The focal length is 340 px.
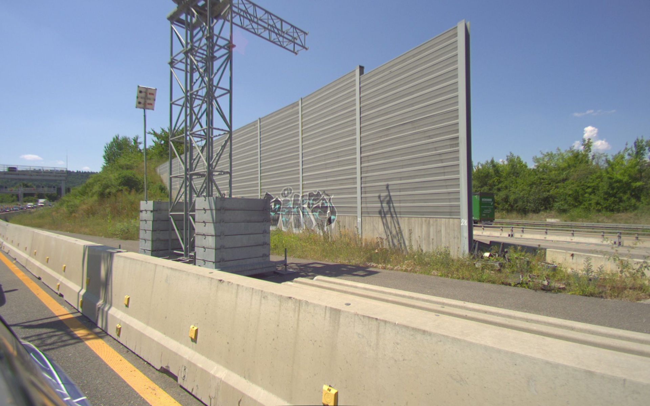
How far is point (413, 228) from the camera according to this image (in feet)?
31.1

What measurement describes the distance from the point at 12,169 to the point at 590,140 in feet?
267

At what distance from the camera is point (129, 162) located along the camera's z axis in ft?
129

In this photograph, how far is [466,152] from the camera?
26.4ft

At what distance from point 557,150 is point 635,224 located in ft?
49.1

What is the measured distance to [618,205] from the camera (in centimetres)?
3631

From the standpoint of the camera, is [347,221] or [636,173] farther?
[636,173]

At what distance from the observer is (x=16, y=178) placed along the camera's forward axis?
50.9m

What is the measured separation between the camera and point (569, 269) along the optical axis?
661cm

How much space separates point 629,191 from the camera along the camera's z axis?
36.0 m

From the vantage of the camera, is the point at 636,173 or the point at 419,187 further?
the point at 636,173

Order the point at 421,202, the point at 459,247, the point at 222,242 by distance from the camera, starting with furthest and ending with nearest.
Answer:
the point at 421,202 → the point at 459,247 → the point at 222,242

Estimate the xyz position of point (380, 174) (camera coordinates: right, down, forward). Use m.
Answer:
(1.89, -0.83, 10.60)

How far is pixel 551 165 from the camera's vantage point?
45670 mm

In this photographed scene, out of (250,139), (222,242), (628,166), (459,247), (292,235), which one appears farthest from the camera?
(628,166)

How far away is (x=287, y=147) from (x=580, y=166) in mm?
42137

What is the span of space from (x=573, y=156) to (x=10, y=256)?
53431 mm

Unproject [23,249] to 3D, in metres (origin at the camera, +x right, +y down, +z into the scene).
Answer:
(-7.60, 1.19, 8.66)

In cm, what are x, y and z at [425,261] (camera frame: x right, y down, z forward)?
(261, 144, 839)

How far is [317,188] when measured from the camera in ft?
45.2

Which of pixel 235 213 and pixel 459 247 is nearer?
pixel 235 213

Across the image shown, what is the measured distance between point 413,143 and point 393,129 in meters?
0.93

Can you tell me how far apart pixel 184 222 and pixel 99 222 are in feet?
65.9
